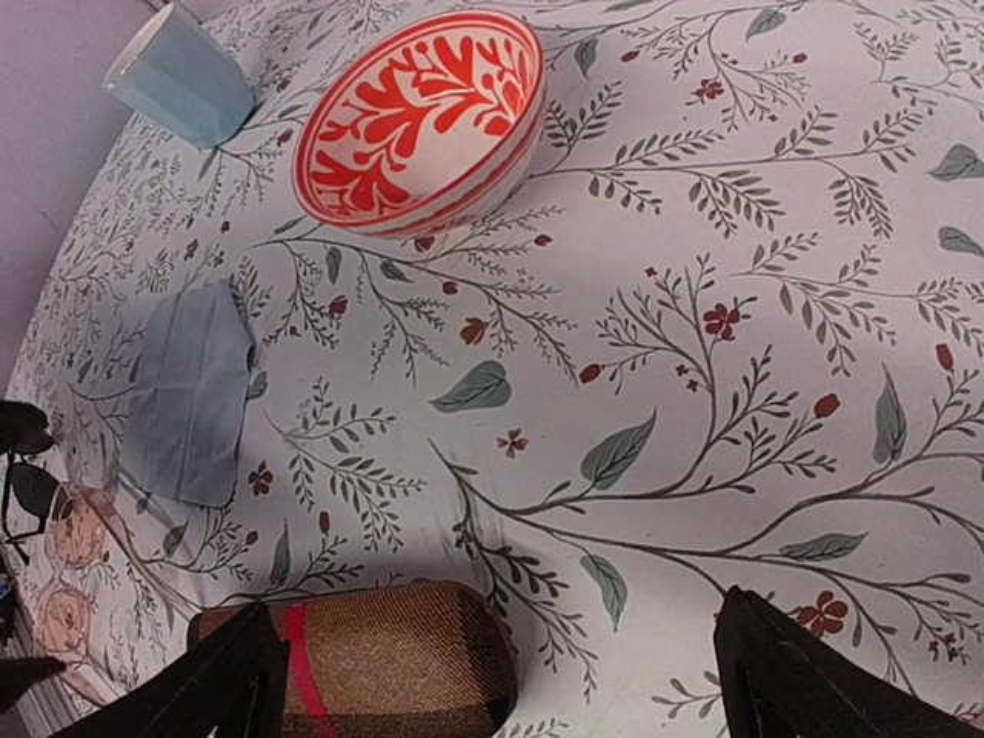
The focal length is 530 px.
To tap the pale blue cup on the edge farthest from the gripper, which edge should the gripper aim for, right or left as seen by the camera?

left

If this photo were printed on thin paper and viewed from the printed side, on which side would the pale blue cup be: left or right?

left

